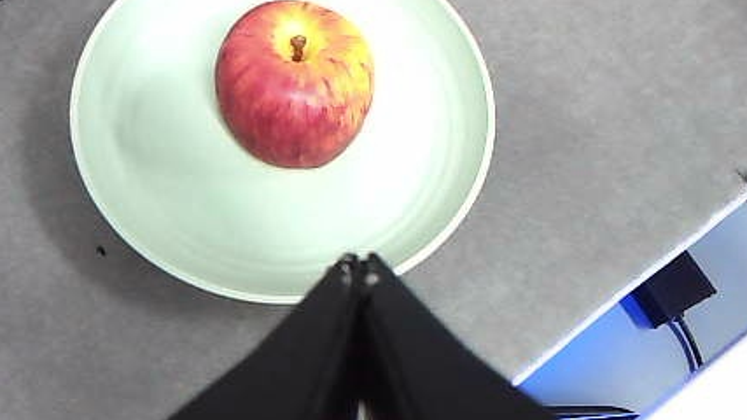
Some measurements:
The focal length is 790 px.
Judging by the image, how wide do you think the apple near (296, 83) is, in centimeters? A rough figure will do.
Best guess: 7 cm.
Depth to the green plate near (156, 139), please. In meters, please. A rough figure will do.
The green plate near (156, 139) sits about 0.38 m away.
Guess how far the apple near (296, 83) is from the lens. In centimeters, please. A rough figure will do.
Roughly 33 cm from the viewpoint.
